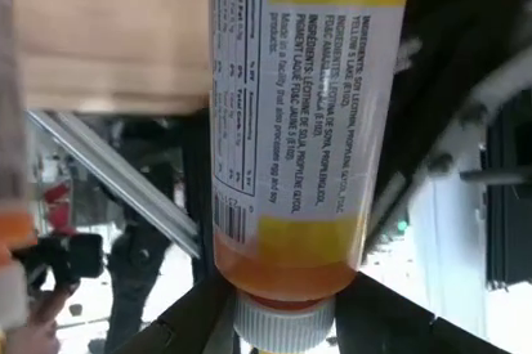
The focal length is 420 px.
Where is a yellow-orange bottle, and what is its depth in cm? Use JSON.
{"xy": [307, 39], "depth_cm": 6.6}
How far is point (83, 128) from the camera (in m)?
0.283
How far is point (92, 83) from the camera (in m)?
0.214
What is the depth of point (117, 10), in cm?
14.8
